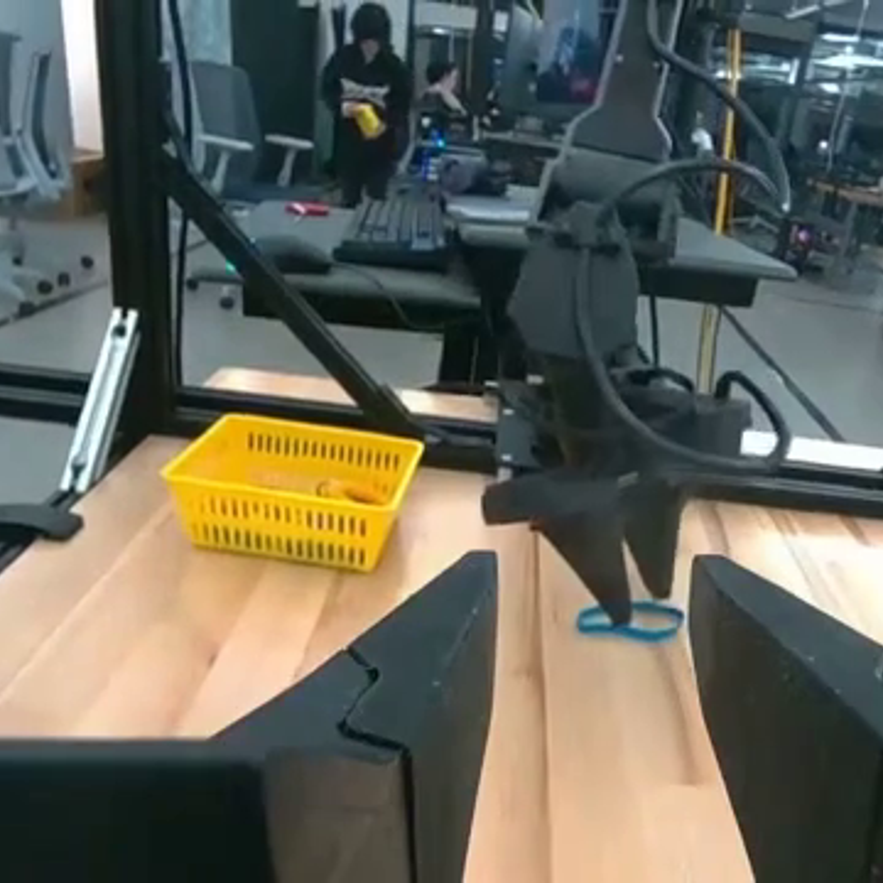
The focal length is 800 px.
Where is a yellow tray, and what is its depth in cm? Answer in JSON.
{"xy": [285, 506], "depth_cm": 51.3}
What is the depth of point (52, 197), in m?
3.481
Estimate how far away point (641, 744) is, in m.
0.425
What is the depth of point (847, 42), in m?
4.683
